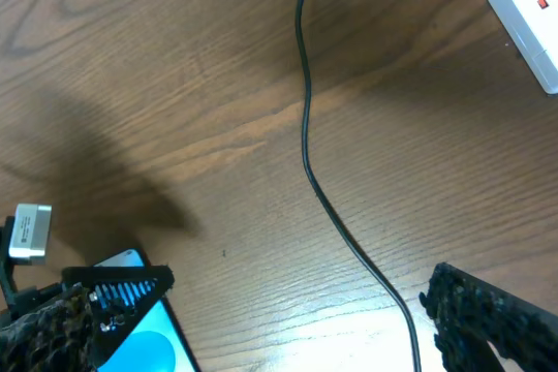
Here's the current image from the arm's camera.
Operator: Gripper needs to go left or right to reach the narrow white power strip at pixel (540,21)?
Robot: Right
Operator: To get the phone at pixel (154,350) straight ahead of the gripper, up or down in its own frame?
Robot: Down
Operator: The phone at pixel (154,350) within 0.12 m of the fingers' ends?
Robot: No
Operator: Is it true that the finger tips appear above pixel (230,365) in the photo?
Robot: Yes
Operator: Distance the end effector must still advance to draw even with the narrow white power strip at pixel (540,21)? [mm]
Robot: 176 mm
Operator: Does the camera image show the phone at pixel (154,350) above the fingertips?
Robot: No
